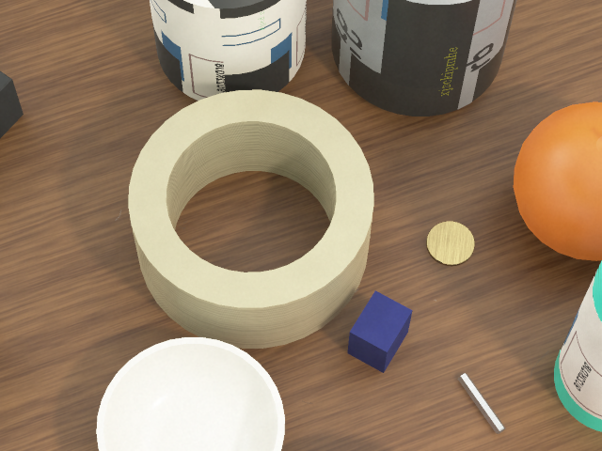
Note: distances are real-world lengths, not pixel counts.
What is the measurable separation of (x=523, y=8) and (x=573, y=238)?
0.157 m

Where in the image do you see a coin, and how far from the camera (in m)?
[450,243], 0.693 m

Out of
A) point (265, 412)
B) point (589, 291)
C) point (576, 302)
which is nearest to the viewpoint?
point (589, 291)

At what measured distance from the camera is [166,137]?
66.4cm

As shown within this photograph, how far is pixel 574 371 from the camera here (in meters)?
0.629

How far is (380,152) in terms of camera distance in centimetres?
71.7

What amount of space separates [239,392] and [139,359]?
4.8 centimetres

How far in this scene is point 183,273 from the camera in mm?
634

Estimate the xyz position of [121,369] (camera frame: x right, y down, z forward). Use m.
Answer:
(-0.078, 0.063, 0.635)

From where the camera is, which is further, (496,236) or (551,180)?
(496,236)

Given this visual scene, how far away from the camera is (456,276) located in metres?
0.688

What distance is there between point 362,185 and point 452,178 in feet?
0.240

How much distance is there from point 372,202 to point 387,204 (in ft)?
0.179

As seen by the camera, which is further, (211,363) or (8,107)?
(8,107)

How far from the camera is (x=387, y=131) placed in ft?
2.369

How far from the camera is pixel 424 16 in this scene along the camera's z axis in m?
0.642

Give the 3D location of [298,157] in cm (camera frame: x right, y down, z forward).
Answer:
(-0.1, -3.2, 68.6)

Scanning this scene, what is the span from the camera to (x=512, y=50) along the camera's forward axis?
2.440 ft
